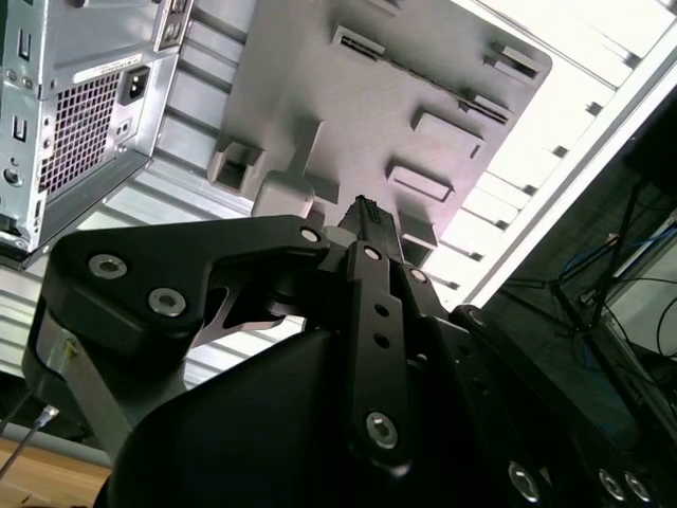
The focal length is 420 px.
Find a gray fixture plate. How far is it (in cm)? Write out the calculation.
Pixel: (297, 76)
Endpoints: (240, 67), (499, 145)
Size in pixels = sqrt((499 - 240)^2 + (145 - 67)^2) = 270 px
Actual size ≈ 21.7 cm
Depth = focal length * actual size / size in pixels = 420 * 21.7 / 270 = 33.8 cm
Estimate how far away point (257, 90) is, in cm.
33.1
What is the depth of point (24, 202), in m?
0.20
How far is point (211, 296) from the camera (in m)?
0.10
